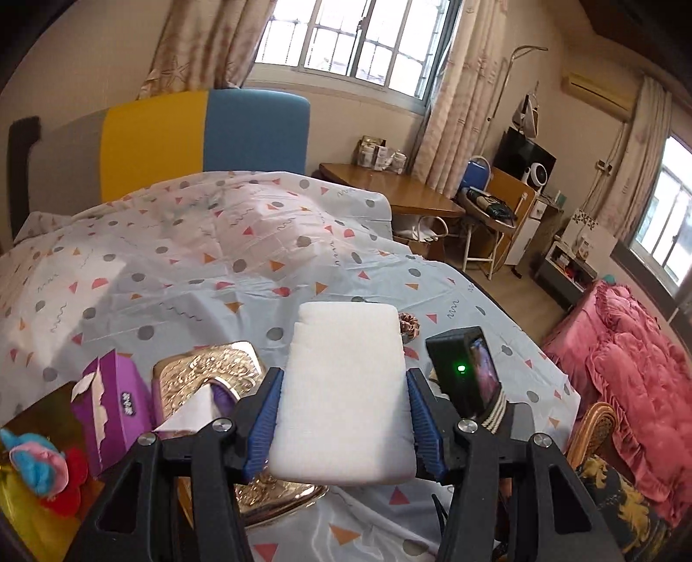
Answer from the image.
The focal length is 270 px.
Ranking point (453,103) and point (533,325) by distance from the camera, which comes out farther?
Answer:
point (533,325)
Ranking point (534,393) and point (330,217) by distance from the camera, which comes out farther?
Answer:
point (330,217)
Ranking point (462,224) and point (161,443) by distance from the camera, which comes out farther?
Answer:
point (462,224)
